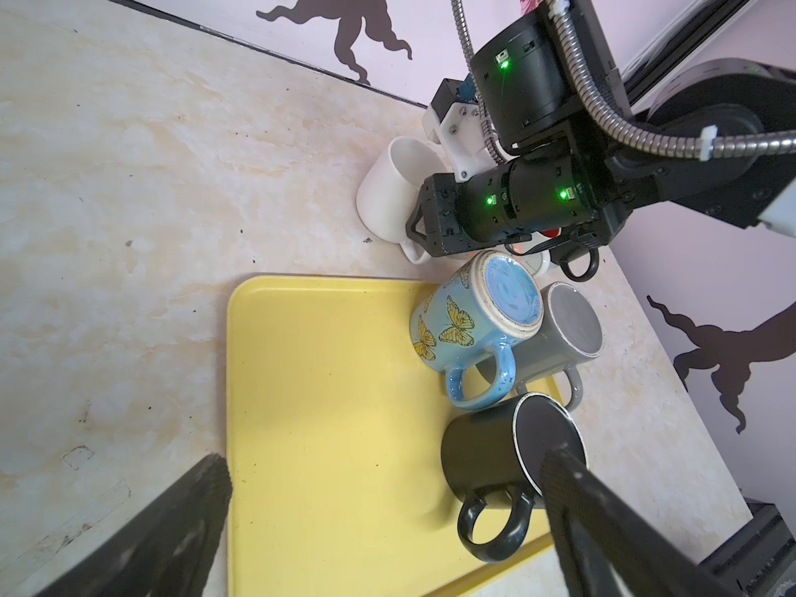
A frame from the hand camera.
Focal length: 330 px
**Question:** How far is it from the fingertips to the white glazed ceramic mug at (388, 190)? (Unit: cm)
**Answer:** Roughly 31cm.

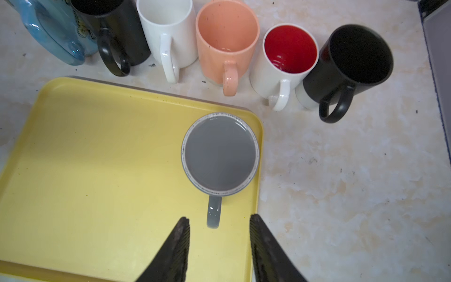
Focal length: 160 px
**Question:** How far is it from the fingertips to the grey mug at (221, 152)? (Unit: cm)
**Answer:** Roughly 7cm.

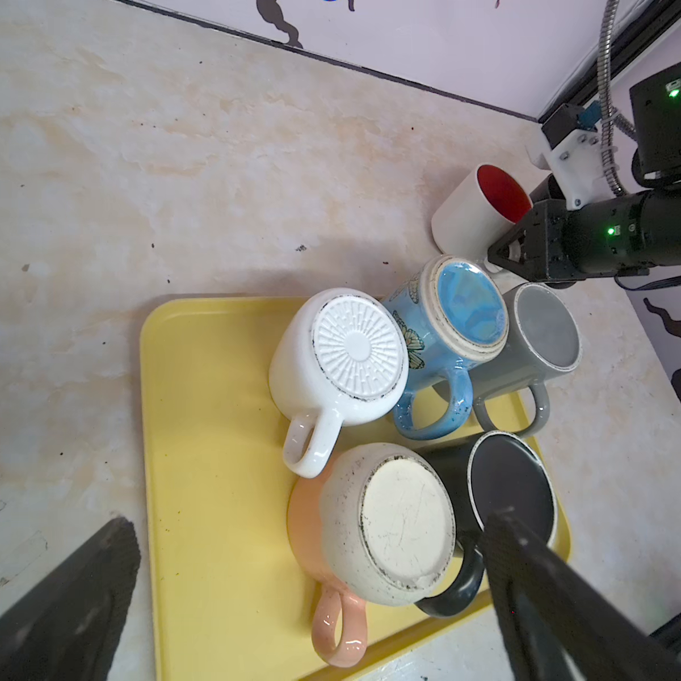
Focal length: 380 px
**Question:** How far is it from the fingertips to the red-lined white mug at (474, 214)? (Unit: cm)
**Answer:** Roughly 41cm.

